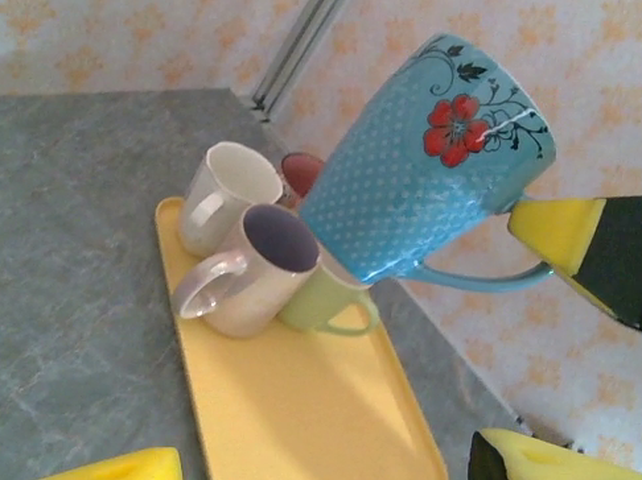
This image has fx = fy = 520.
### Seen from the wrist camera, if a straight sideways move brings the gripper against the blue mug, which side of the blue mug, left or right, gets touched?
Left

### Which side of the blue mug do I put my fingers on to slide it farther from the gripper, right or left, in the camera view?
Left

